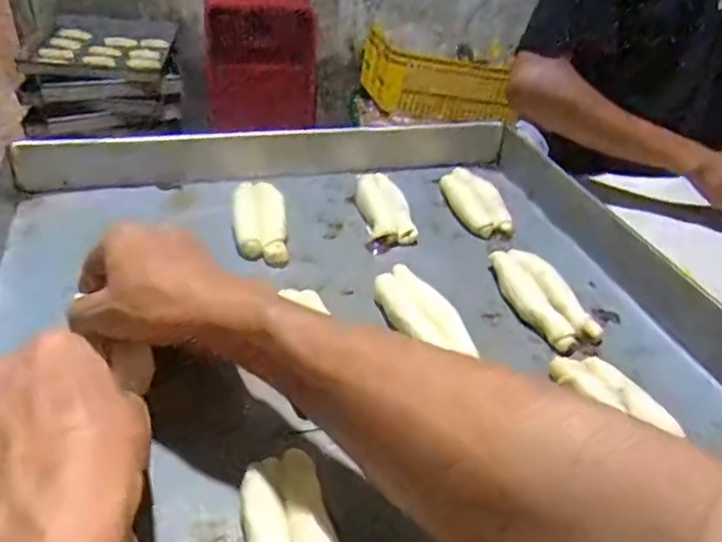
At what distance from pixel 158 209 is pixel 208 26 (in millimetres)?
2140

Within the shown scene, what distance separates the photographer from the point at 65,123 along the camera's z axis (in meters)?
1.893

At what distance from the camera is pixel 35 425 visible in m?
0.233

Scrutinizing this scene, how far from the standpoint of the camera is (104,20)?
236.4 cm

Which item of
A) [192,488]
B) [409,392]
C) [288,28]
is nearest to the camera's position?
[409,392]

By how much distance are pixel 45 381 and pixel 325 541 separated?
0.139 meters

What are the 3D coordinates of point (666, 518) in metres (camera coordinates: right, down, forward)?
(0.090, 0.073, 0.183)

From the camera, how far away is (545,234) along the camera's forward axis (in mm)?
556

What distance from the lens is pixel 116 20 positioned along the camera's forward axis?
7.853 ft

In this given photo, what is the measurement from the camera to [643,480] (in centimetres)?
18.9

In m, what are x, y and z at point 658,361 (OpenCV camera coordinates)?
(0.208, 0.063, 0.434)

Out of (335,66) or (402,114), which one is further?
(335,66)

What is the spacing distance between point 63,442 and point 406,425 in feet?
0.416

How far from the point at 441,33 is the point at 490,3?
20.8cm

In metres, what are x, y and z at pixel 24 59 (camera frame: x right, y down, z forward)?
(-1.084, -0.681, 1.998)

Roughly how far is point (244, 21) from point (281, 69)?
0.224 m

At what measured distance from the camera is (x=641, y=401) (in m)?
0.365

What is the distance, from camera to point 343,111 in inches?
100.62

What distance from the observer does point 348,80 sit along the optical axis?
8.292 feet

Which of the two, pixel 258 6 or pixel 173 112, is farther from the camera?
pixel 258 6

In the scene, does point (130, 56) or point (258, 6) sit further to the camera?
point (258, 6)

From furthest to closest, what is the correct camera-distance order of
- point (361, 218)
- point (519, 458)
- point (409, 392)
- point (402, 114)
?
point (402, 114) > point (361, 218) > point (409, 392) > point (519, 458)
